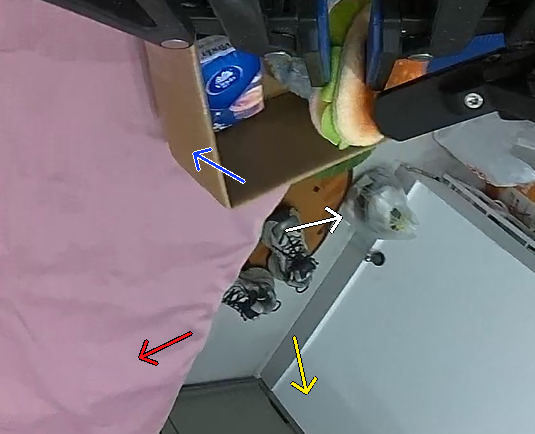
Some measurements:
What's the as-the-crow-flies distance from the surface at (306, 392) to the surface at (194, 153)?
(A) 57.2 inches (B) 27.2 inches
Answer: A
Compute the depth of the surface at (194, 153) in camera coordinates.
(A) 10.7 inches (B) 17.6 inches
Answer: A
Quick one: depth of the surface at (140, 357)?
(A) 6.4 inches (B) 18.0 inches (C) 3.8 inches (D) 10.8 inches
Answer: B
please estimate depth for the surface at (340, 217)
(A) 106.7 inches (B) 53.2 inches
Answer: B
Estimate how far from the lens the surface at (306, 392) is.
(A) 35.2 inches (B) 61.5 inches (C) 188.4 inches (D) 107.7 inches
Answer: B
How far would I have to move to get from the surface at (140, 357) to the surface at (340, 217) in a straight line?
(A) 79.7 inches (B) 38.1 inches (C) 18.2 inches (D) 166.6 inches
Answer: B
